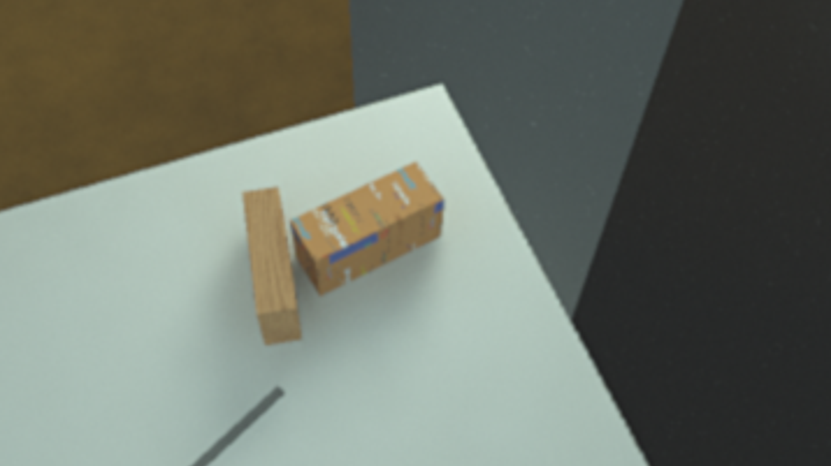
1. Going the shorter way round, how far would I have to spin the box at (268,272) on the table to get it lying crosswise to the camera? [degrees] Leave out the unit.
79
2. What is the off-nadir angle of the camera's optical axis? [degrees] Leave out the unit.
33
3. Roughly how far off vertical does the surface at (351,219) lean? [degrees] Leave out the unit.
90
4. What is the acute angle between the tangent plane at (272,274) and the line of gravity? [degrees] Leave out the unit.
90
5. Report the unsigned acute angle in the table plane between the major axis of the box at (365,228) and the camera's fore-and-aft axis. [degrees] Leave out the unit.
57
